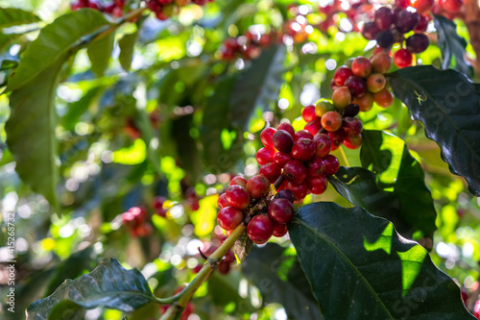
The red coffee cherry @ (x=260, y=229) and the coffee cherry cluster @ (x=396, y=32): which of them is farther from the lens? coffee cherry cluster
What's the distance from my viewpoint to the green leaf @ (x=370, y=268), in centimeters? 29.9
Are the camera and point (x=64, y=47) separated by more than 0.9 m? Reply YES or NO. NO
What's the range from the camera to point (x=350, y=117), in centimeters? 36.5
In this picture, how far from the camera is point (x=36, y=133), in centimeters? 46.8
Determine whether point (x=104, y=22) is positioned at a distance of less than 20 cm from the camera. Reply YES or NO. NO
